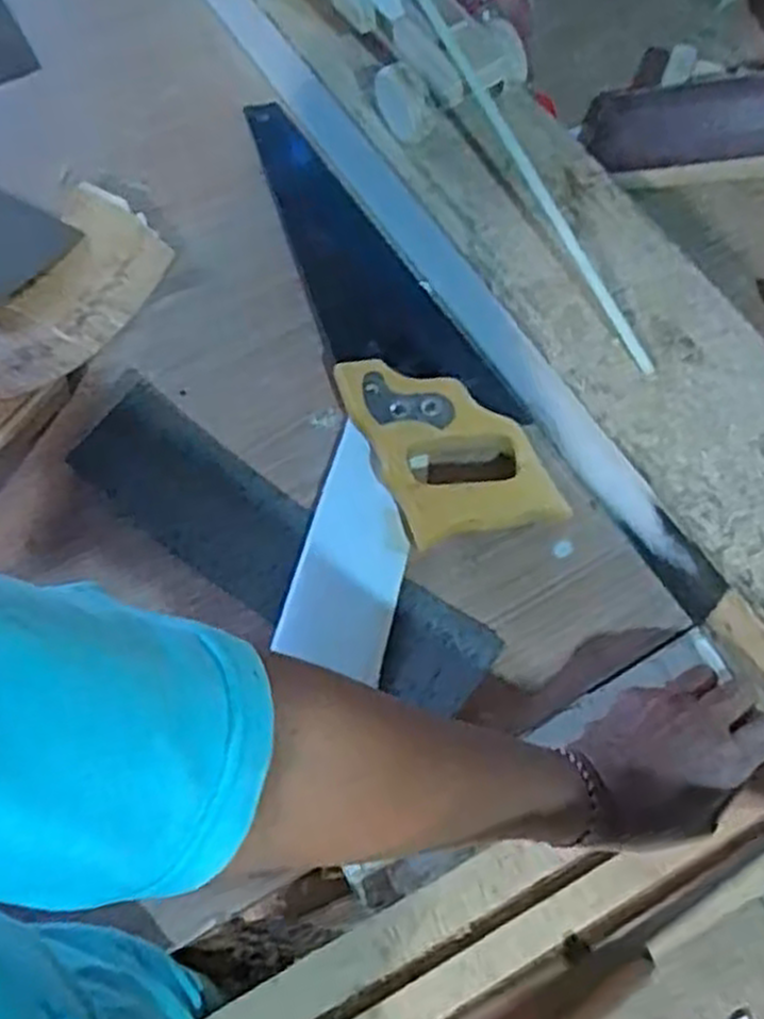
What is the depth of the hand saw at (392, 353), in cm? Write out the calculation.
Edge pixels: (274, 106), (492, 534)
Physical size ≈ 32.6 cm
Size in pixels = sqrt((492 - 274)^2 + (534 - 106)^2) = 480 px
Focal length ≈ 850 px
Distance from the camera = focal length * physical size / size in pixels = 850 * 32.6 / 480 = 57.7 cm
